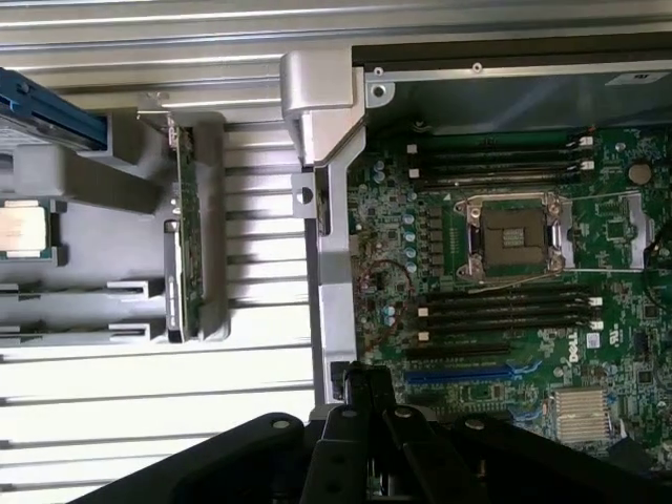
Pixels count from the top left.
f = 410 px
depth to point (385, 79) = 8.2 inches
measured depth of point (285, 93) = 8.4 inches
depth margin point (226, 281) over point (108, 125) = 2.0 inches
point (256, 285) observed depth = 14.9 inches
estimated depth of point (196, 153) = 13.2 inches
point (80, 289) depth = 14.2 inches
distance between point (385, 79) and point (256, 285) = 8.9 inches
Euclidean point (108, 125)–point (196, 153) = 2.8 inches
